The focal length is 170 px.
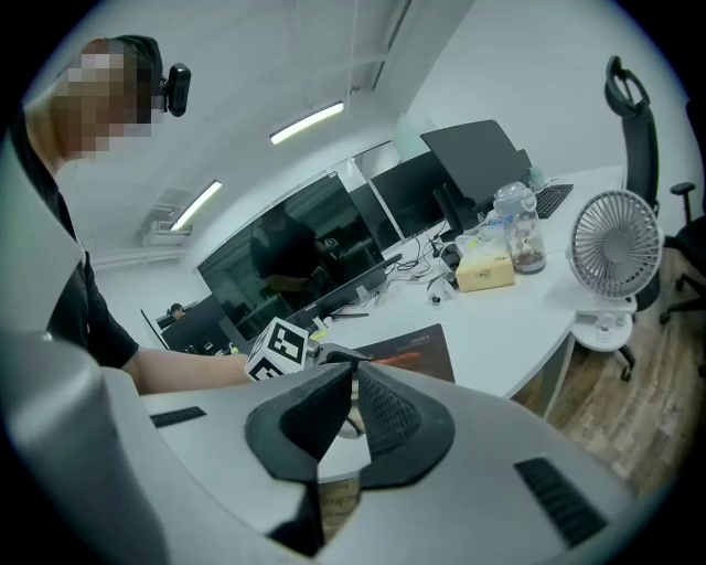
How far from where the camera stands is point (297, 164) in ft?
8.426

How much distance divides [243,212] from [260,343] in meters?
3.427

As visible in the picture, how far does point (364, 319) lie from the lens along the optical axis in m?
0.523

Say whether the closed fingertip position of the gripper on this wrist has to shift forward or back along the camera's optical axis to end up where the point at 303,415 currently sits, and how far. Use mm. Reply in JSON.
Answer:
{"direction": "back", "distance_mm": 50}

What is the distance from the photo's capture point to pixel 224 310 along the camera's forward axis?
21.11 inches

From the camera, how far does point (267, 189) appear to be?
2.606 m

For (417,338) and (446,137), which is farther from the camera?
(446,137)

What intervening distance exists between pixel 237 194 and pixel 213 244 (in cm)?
109.9

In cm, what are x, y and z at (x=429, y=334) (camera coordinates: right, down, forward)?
(14.6, 10.7, 30.4)

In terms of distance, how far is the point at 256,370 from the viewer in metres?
0.182

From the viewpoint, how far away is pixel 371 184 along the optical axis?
0.821m

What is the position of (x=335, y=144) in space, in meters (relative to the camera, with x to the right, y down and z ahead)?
(-0.363, -2.505, 2.546)

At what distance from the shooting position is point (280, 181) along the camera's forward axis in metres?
2.602

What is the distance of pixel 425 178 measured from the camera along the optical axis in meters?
0.783

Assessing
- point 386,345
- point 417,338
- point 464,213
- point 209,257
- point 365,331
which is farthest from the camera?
point 464,213

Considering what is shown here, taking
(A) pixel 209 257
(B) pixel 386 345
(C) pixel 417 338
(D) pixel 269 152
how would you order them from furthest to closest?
(D) pixel 269 152
(A) pixel 209 257
(B) pixel 386 345
(C) pixel 417 338

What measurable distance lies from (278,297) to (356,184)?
9.315ft

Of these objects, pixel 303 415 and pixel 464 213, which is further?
pixel 464 213

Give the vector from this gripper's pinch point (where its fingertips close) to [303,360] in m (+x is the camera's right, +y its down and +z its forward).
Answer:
(-0.064, 0.057, 0.105)

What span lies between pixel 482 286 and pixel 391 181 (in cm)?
72.3

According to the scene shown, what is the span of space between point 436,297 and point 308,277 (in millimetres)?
399

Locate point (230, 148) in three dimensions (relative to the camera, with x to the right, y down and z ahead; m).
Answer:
(-2.360, -2.482, 2.183)

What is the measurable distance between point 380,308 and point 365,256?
0.181 metres

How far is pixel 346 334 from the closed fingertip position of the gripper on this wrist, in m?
0.402

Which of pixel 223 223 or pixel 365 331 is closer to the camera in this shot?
pixel 365 331

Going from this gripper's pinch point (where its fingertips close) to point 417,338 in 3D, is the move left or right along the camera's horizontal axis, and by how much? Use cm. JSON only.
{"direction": "right", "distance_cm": 13.2}

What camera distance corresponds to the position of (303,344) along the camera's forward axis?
23.5 cm
